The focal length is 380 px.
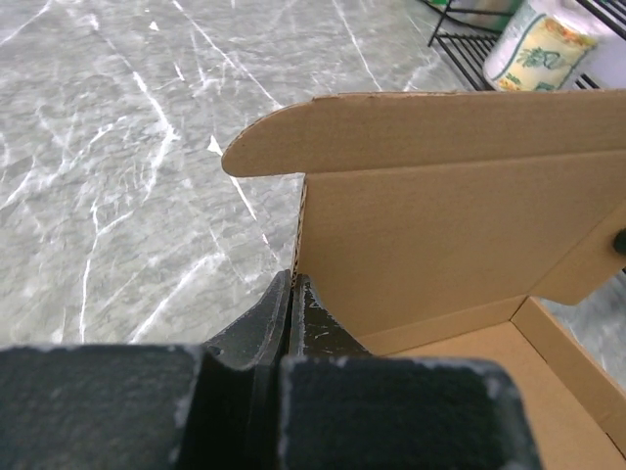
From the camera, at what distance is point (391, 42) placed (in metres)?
0.506

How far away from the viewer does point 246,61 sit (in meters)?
0.419

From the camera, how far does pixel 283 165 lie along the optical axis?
0.117 m

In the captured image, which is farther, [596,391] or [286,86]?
[286,86]

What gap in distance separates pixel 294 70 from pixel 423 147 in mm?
341

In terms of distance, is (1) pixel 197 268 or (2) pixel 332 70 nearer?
(1) pixel 197 268

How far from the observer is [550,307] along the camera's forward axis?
31.3 cm

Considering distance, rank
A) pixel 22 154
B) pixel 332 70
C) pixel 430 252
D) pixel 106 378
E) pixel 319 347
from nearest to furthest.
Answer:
pixel 106 378 → pixel 319 347 → pixel 430 252 → pixel 22 154 → pixel 332 70

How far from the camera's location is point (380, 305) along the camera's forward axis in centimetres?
20.7

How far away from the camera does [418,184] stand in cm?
14.3

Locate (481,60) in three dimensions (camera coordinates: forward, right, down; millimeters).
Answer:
(524, 235, -244)

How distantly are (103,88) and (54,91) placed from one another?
40 millimetres

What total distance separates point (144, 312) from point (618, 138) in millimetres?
270

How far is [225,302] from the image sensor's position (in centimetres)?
26.2

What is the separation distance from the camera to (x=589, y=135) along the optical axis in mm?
154

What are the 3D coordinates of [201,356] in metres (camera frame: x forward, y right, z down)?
(0.036, -0.010, 0.011)

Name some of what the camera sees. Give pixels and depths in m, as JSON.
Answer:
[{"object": "paper box", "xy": [440, 225], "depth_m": 0.168}]

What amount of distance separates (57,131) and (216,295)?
200mm
